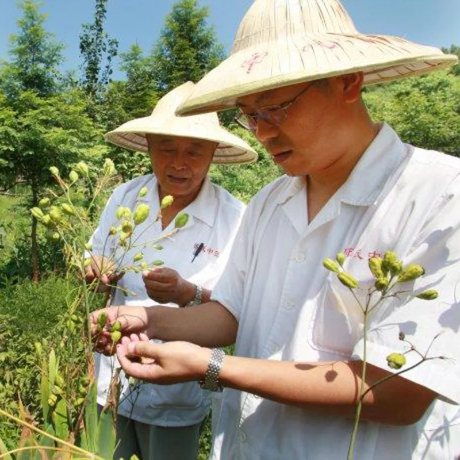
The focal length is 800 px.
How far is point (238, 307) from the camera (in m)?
1.596
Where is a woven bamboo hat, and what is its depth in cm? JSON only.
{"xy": [182, 130], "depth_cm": 200.0}
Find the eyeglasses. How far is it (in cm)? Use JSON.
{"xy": [268, 113], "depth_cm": 137.1}
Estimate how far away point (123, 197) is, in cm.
212.1
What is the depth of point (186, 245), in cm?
201.9
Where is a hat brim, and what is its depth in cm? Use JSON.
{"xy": [310, 65], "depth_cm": 129.8}
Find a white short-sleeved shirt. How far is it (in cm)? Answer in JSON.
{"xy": [177, 257], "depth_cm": 199.9}
